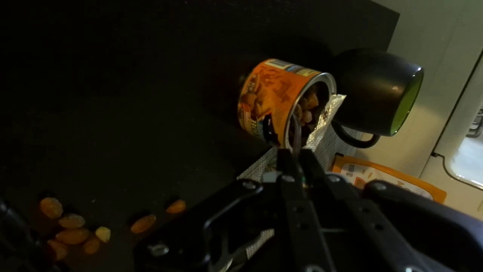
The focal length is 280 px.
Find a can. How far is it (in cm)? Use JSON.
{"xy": [279, 80], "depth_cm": 23.6}
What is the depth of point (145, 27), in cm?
17.8
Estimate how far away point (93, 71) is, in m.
0.17
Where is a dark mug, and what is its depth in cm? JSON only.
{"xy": [379, 80], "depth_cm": 31.6}
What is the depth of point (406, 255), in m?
0.07
